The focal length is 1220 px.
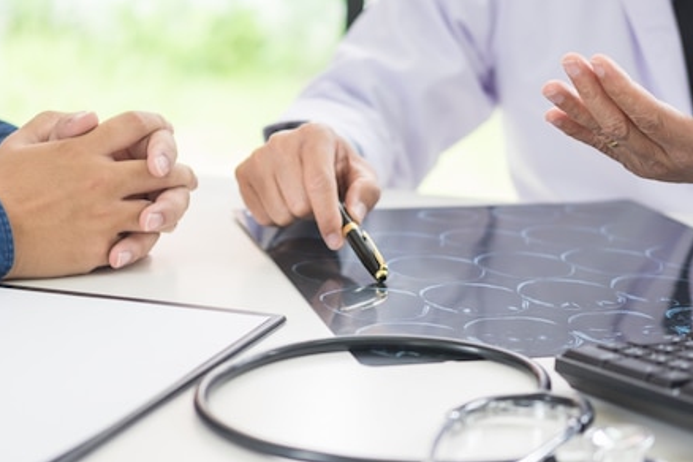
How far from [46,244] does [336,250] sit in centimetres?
28

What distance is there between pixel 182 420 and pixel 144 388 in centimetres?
4

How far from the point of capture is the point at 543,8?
5.99ft

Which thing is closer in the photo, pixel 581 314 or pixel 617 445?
pixel 617 445

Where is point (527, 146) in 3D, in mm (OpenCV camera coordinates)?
(272, -127, 1830)

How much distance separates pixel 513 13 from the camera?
1840 mm

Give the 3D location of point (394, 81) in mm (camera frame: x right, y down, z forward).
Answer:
(70, -216, 1759)

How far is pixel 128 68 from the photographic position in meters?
6.73

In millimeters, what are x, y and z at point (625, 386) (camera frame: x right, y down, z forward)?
(155, 87, 677)

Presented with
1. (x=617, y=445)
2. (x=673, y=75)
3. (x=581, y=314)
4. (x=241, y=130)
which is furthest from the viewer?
(x=241, y=130)

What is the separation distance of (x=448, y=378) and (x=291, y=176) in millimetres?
456

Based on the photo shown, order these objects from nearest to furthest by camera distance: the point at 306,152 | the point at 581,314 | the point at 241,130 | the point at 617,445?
the point at 617,445 → the point at 581,314 → the point at 306,152 → the point at 241,130

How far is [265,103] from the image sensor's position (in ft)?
22.1

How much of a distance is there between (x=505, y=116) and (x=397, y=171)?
0.23 meters

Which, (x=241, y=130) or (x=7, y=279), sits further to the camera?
(x=241, y=130)

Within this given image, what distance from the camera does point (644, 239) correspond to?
1.21 m

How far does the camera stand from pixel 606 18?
5.81 ft

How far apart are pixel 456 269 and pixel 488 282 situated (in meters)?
0.05

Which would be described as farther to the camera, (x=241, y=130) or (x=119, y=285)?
(x=241, y=130)

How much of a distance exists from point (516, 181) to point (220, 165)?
4660 mm

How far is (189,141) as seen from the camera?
6.57 metres

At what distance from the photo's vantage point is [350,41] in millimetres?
1803

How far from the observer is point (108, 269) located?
1.05 metres
